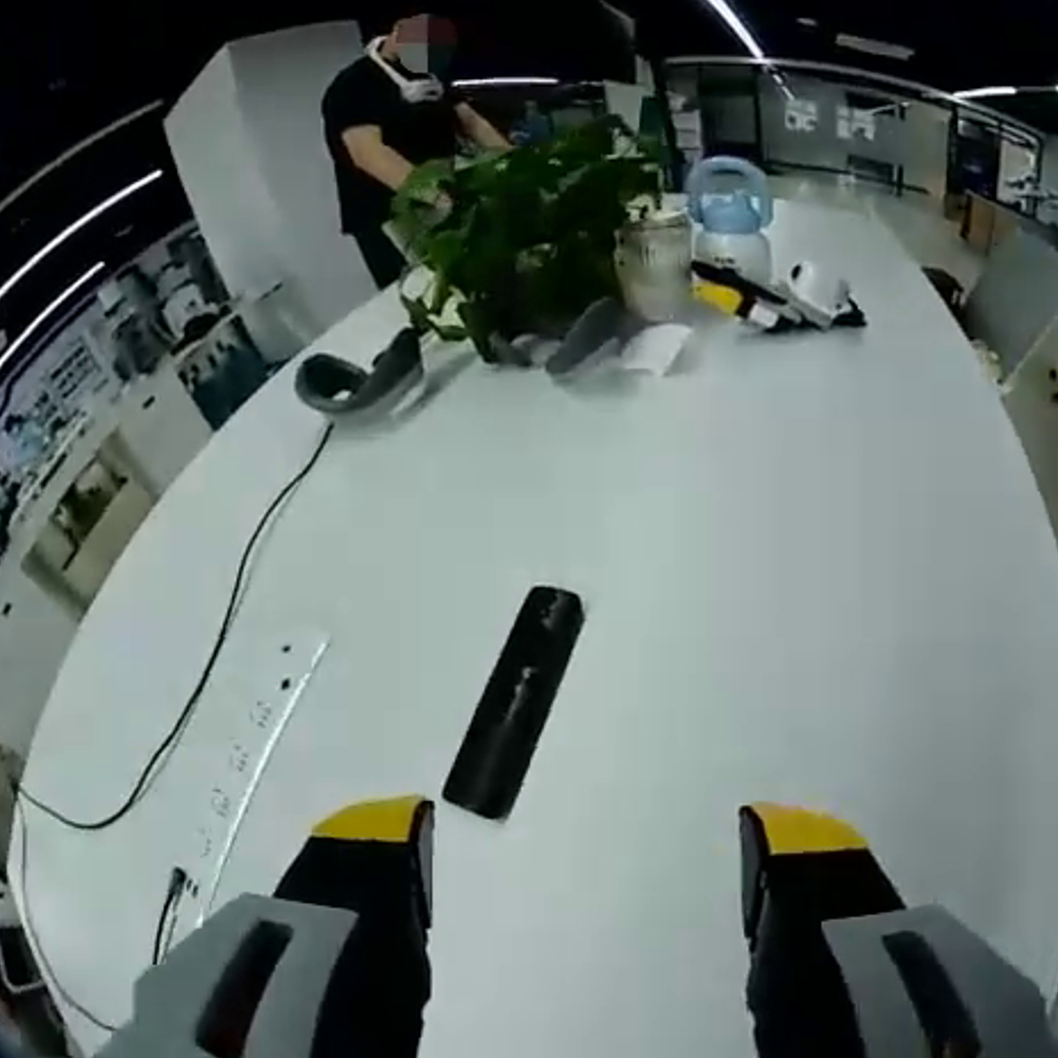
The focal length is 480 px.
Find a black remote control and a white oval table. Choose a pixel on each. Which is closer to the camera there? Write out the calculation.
Black remote control: pixel (517, 699), depth ≈ 27.3 cm
White oval table: pixel (797, 576), depth ≈ 30.2 cm
Comparison: 27.3 < 30.2
Closer: black remote control
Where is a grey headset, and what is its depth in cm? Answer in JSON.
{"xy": [358, 381], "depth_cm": 52.2}
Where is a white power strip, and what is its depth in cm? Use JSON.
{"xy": [249, 745], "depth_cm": 28.7}
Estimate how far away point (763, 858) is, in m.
0.077
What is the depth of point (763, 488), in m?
0.354
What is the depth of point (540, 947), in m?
0.192
